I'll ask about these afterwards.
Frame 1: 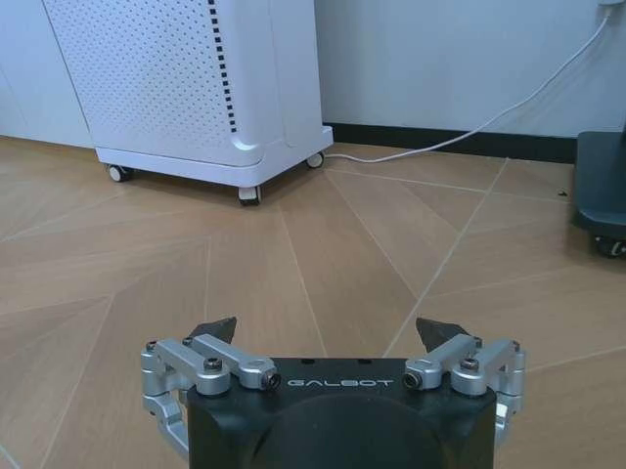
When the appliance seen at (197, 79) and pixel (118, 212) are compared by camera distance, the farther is pixel (118, 212).
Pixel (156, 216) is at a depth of 82.6 cm.
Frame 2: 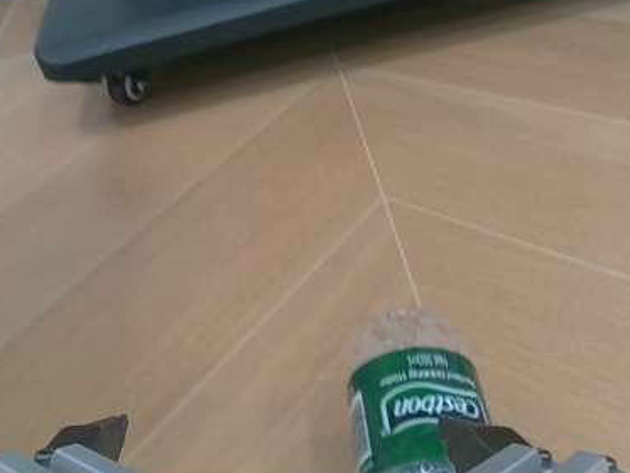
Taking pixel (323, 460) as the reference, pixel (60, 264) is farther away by 14.1 cm.
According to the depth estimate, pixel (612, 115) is 49.4 cm from the camera.
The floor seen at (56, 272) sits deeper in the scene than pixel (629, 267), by 6.9 cm.
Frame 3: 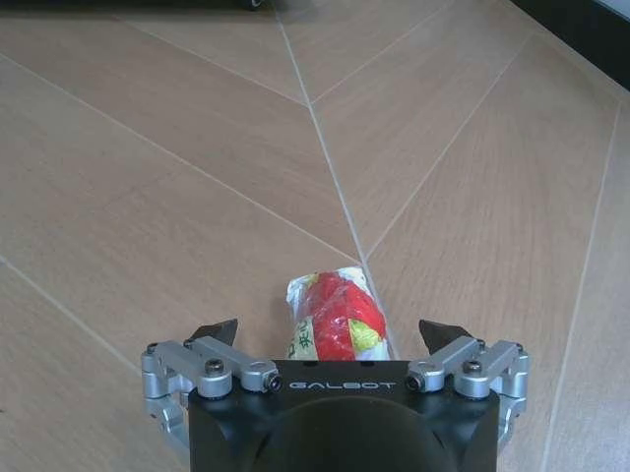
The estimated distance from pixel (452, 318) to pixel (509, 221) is 11.8 cm.
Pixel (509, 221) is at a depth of 32.1 cm.
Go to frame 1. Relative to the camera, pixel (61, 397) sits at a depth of 41.8 cm.
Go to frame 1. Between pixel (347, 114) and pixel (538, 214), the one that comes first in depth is pixel (538, 214).
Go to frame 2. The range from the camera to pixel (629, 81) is 52.0 cm.
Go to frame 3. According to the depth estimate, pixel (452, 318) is 25.6 cm from the camera.
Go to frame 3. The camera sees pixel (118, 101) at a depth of 36.5 cm.
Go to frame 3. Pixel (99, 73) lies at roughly 38.9 cm from the camera.
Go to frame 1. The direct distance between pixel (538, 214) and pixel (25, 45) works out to 133.7 cm.
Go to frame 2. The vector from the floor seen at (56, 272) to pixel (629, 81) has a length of 44.4 cm.
